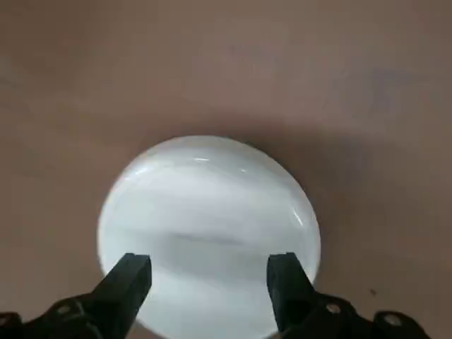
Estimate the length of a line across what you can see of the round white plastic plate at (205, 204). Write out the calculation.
Actual size: about 16.9 cm
Edges: (98, 237), (319, 237)
Size in the image = 319 - 98 = 221 px
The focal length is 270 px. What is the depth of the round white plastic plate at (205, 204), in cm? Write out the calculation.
Distance = focal length * actual size / size in the image = 270 * 16.9 / 221 = 20.6 cm
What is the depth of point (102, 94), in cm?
21.6
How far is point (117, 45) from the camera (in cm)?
20.6
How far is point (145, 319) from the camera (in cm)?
22.2
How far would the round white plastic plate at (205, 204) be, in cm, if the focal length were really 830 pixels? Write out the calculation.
Distance = focal length * actual size / size in the image = 830 * 16.9 / 221 = 63.5 cm
